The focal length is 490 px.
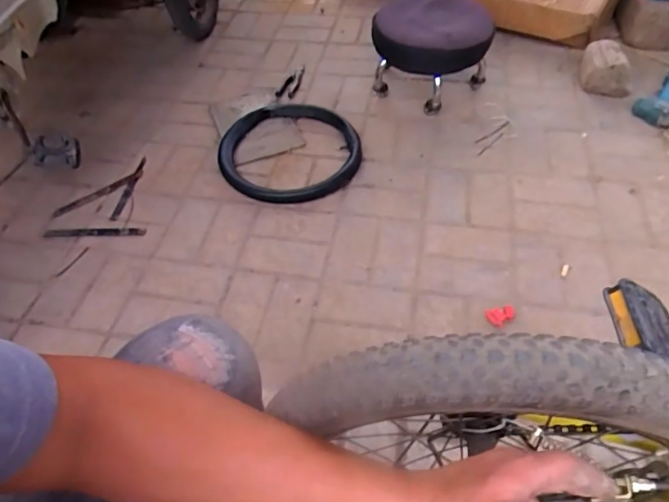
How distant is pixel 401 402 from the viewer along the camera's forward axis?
29.6cm

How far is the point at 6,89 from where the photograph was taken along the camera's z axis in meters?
1.157

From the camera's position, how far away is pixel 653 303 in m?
0.489

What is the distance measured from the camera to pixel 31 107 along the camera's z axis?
153.2 centimetres

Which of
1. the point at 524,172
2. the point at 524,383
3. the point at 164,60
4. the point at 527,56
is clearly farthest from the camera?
the point at 164,60

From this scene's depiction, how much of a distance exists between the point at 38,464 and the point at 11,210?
3.782ft

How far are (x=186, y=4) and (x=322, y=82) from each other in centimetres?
50.1

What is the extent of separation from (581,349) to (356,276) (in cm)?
75.3

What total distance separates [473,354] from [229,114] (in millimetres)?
1299

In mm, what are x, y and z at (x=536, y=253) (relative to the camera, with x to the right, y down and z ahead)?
(426, 6, 1022)

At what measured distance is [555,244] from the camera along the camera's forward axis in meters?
1.033

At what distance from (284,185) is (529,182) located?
609mm

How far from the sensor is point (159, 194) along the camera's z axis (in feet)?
3.989

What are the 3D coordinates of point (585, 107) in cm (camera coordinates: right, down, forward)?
(69.3, -39.6, 134.3)

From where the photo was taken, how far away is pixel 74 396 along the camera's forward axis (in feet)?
0.979

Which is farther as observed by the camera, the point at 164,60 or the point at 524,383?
the point at 164,60

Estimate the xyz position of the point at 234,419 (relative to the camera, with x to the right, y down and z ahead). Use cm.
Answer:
(-6.6, 11.2, 32.6)

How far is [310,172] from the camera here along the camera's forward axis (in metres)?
1.261

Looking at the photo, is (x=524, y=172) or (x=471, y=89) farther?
(x=471, y=89)

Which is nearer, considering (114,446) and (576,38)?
(114,446)

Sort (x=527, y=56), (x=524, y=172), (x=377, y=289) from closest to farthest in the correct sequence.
1. (x=377, y=289)
2. (x=524, y=172)
3. (x=527, y=56)

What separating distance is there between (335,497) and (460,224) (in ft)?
2.884

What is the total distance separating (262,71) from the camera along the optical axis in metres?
1.580
